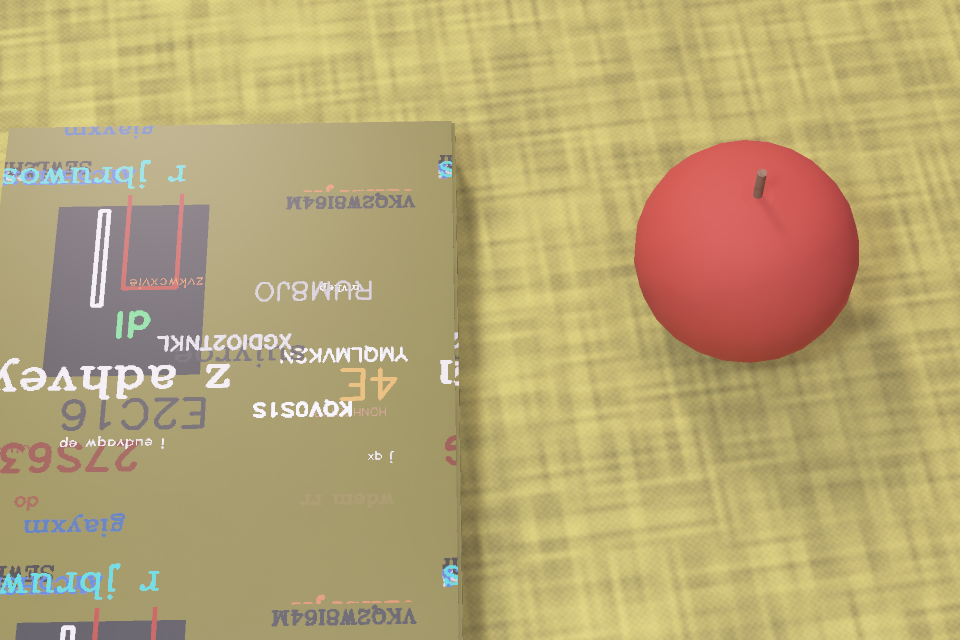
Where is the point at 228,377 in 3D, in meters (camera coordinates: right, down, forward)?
(-0.067, 0.015, 0.550)

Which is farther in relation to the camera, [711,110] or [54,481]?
[711,110]

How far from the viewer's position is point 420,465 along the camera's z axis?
537mm

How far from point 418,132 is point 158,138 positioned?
75mm

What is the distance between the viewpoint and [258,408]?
54.5 cm

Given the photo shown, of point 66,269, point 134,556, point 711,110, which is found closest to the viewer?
point 134,556

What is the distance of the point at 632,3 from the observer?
0.639 metres

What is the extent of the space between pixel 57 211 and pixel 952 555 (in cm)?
26.3

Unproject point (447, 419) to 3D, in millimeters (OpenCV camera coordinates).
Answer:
(-9, 26, 543)

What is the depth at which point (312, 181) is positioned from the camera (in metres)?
0.582

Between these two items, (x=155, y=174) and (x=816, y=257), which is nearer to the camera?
(x=816, y=257)

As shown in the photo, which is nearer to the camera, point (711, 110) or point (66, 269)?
point (66, 269)

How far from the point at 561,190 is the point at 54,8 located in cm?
17.0

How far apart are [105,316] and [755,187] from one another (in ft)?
0.586

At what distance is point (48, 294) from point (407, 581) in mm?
131

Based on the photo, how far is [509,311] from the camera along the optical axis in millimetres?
583

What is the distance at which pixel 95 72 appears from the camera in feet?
2.054

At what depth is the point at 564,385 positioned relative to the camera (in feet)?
1.875

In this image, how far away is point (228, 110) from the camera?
619 millimetres

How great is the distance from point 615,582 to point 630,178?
5.06 inches

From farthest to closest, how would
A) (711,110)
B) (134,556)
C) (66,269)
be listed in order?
(711,110) → (66,269) → (134,556)

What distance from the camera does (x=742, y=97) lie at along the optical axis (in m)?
0.621

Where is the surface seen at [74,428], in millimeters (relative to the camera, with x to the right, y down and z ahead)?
(-107, 29, 542)
